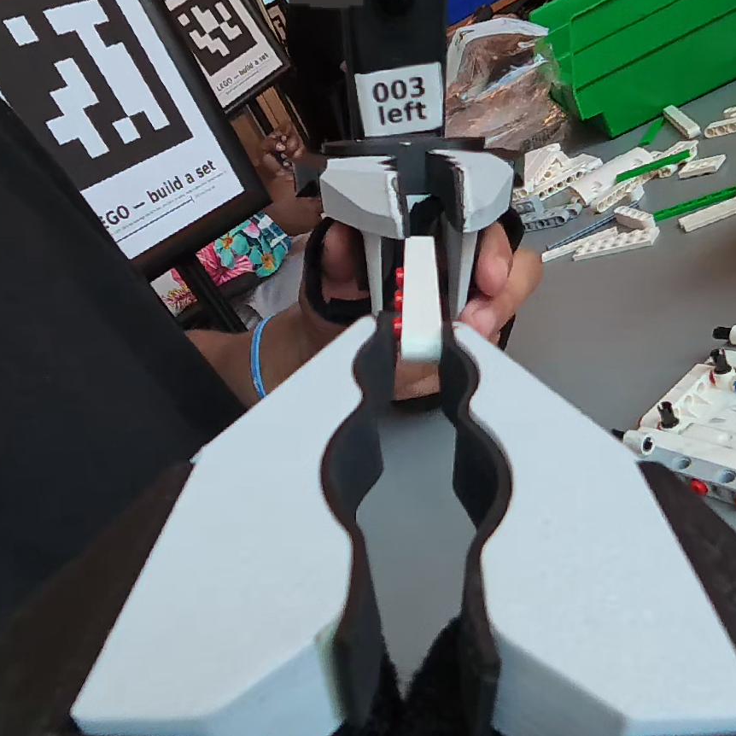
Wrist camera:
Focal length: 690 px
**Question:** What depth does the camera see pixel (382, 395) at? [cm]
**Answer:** about 12.5 cm

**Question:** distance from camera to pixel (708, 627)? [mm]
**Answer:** about 68 mm

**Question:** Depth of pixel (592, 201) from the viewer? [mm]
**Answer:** about 463 mm

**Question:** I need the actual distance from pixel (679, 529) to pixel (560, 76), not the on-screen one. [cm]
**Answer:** about 60.1 cm

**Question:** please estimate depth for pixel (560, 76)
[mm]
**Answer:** about 599 mm

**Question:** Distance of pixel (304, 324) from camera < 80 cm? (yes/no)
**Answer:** yes

